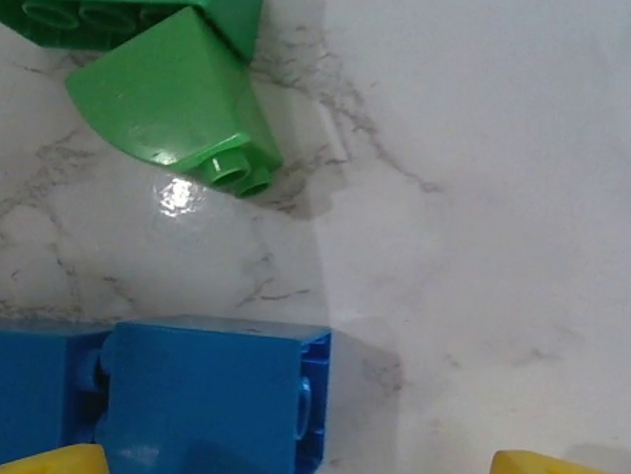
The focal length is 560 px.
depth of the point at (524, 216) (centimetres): 12.5
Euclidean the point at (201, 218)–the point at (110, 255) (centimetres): 2.7
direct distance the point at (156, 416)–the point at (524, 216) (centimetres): 8.7
